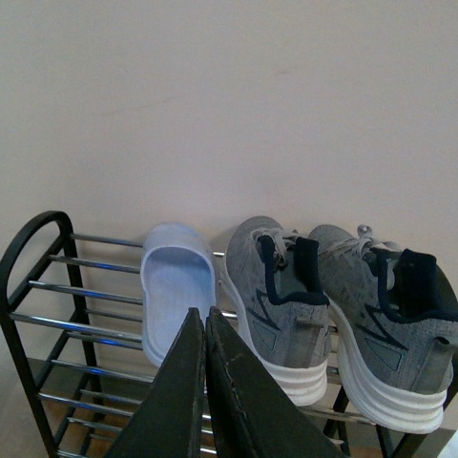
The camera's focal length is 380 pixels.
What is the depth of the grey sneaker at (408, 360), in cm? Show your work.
Physical span ≈ 16.7 cm
Opposite edges: (381, 242), (425, 432)
Span in the image = √((425 − 381)² + (432 − 242)²) = 195 px
Depth = focal length × physical span / span in the image = 380 × 16.7 / 195 = 32.5 cm
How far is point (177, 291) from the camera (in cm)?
45.7
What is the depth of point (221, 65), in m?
0.431
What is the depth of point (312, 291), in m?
0.357
